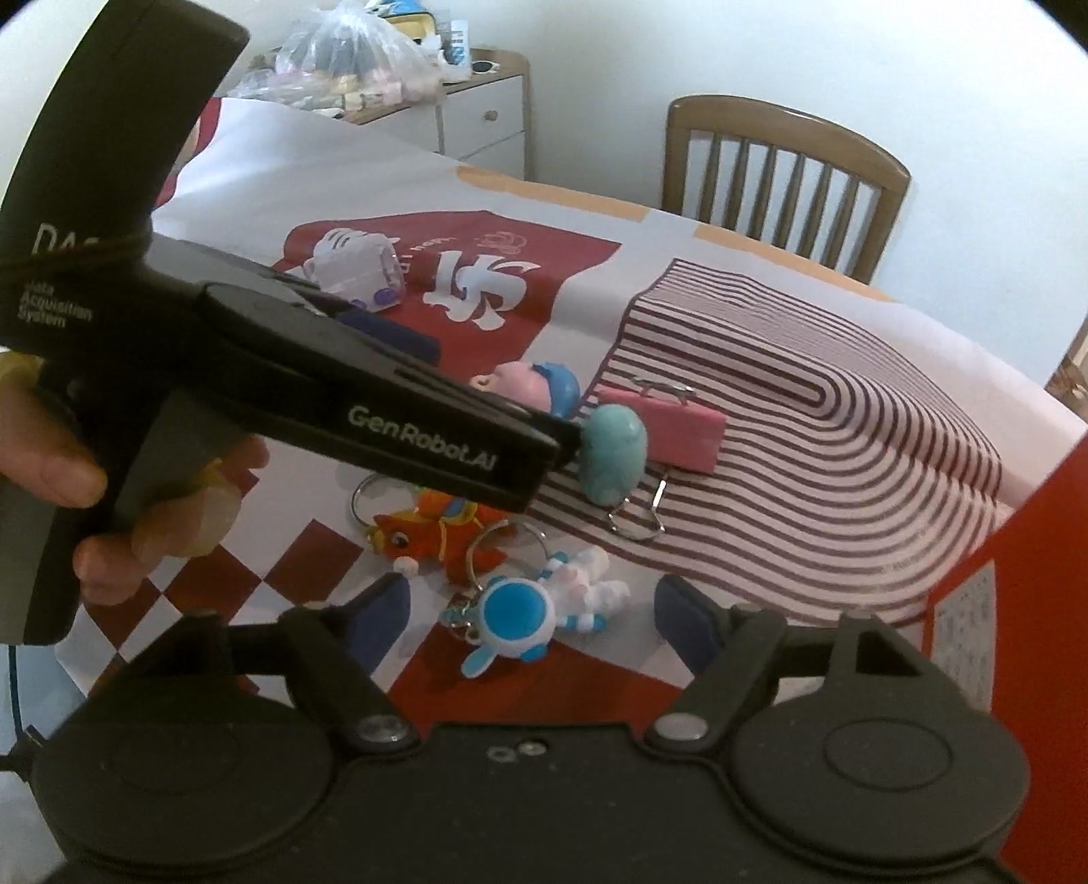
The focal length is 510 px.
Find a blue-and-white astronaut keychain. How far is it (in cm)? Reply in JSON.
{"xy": [511, 618], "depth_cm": 14.4}
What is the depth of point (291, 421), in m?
0.09
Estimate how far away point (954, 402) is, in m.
0.22
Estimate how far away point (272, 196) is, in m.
0.40
